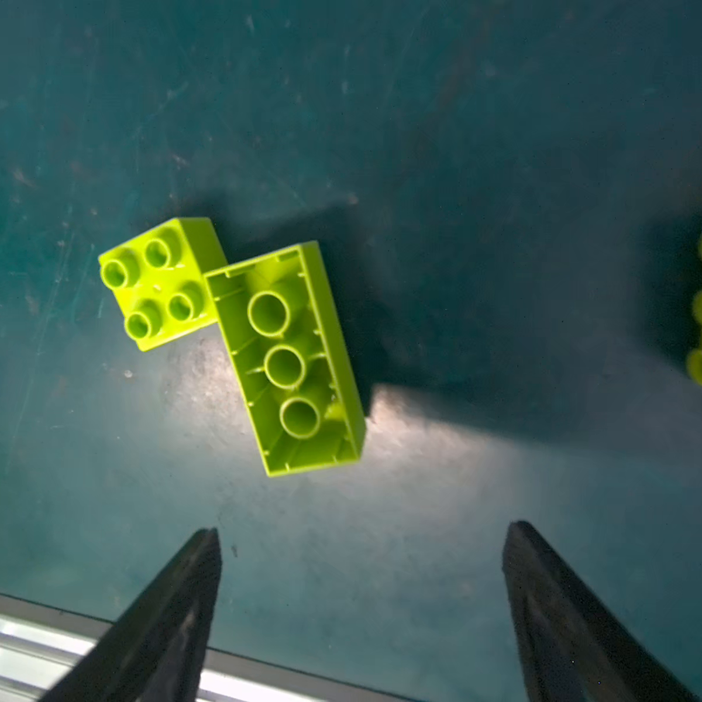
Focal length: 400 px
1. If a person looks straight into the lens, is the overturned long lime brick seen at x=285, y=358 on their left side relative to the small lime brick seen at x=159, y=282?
yes
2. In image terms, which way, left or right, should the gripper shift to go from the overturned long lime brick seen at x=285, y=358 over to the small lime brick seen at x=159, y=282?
left
